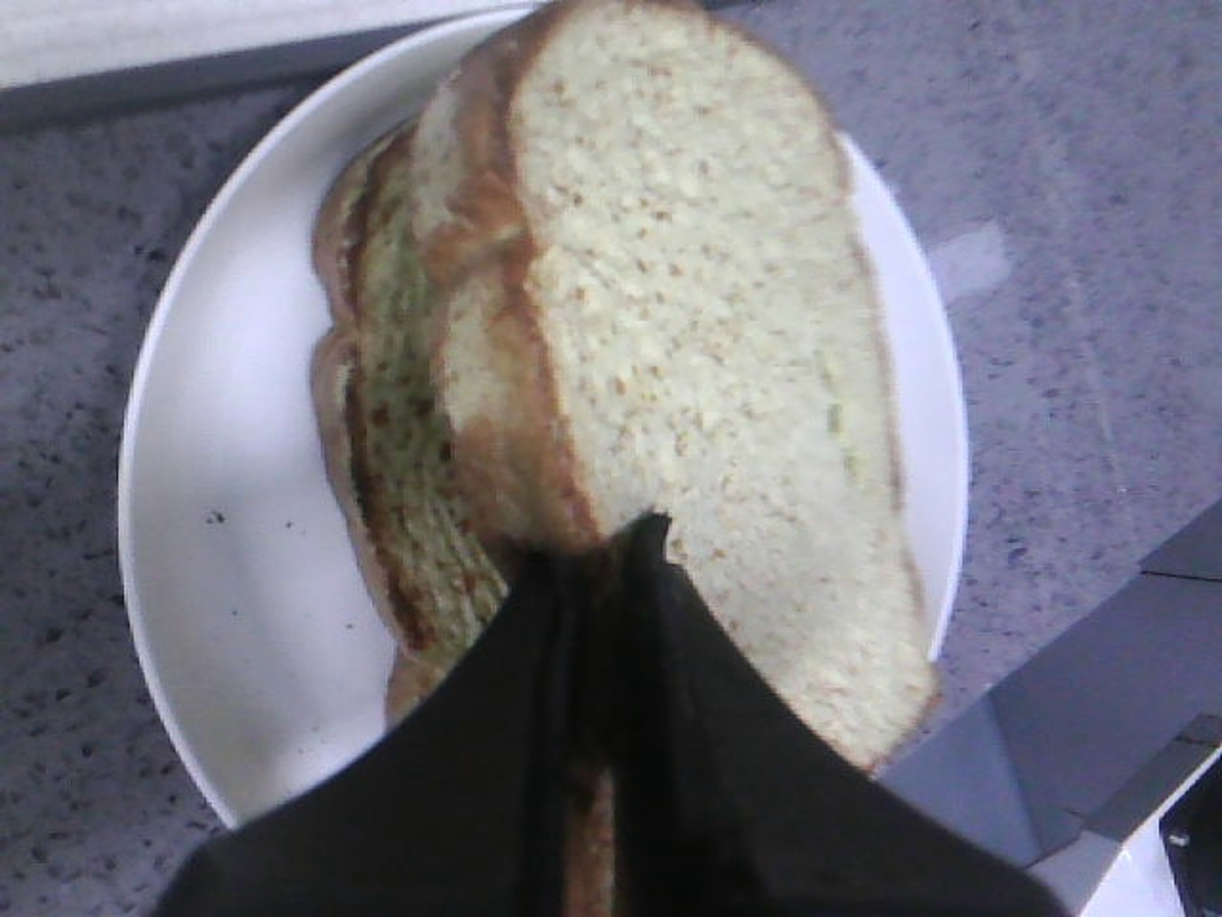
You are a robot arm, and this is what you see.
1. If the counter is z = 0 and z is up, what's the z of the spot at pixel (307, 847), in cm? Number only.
12.2
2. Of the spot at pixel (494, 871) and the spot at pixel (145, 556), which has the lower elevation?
spot at pixel (145, 556)
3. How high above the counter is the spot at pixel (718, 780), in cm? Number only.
12.3
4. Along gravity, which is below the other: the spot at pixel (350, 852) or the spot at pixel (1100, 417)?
spot at pixel (1100, 417)
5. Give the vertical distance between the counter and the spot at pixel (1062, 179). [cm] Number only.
0.0
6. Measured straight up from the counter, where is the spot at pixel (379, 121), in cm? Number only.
1.6
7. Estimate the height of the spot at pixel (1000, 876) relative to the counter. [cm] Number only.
14.1
